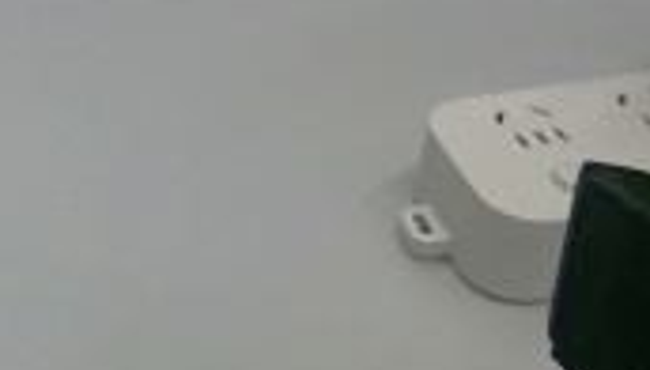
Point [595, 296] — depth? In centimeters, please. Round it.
10 cm
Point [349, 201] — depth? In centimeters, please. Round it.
30 cm
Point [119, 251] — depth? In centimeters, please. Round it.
27 cm
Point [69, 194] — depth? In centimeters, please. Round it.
30 cm
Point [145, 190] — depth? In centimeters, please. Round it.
30 cm
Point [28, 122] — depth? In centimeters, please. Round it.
34 cm
